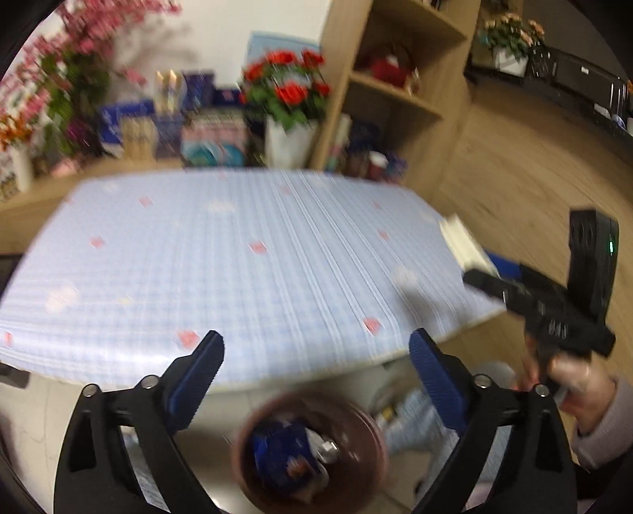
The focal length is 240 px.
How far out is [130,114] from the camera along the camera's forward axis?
601mm

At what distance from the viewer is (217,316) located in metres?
0.29

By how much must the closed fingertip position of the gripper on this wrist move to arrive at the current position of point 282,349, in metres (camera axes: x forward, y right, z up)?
(0.150, -0.039, -0.070)

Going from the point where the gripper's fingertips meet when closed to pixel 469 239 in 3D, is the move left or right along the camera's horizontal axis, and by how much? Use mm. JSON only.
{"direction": "right", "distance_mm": 124}

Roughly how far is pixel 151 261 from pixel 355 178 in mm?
769

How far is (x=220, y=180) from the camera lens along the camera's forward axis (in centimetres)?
58.7

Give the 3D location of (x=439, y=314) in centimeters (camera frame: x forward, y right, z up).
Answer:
(38.9, 22.3, -9.2)

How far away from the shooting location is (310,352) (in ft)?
0.95

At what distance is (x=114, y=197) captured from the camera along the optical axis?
1.415ft

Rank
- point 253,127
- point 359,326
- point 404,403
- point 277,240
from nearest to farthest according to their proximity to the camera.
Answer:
point 359,326 < point 277,240 < point 404,403 < point 253,127

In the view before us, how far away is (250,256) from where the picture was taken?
39.0 cm

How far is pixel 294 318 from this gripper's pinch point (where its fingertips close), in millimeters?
195

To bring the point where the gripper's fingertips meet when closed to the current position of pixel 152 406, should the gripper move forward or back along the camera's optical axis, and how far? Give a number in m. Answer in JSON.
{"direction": "back", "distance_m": 0.076}

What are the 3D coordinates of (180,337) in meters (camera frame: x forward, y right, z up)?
(0.252, -0.161, -0.090)

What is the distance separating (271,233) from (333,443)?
48.4 centimetres

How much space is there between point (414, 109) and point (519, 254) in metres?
0.71

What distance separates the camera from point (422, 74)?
0.72 meters

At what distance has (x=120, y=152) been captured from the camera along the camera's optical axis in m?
0.67

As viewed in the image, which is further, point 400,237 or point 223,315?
point 400,237

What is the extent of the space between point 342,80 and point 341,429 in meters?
0.90

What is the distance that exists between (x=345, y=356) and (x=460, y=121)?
3.158 feet

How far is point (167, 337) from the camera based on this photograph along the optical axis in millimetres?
246

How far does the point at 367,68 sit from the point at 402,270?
2.740 ft

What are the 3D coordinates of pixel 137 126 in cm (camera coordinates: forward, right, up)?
(58.2, -61.9, 47.6)

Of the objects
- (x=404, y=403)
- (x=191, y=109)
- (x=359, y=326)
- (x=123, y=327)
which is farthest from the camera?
(x=191, y=109)

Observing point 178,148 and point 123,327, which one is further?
point 178,148

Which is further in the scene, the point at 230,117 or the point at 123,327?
the point at 230,117
